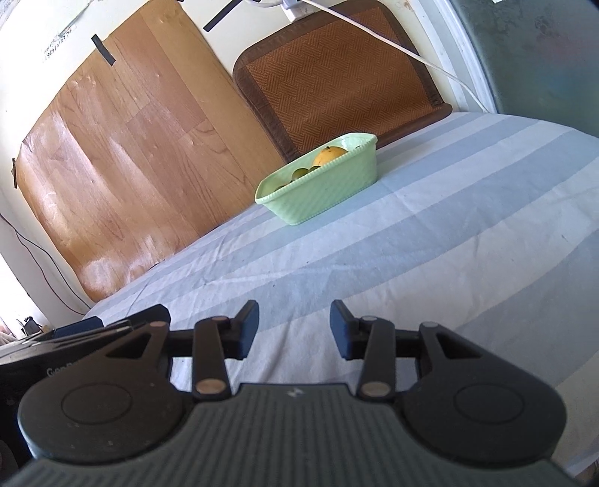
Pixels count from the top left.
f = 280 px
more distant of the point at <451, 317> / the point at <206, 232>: point at <206, 232>
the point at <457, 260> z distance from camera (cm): 16.4
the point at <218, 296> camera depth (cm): 30.5
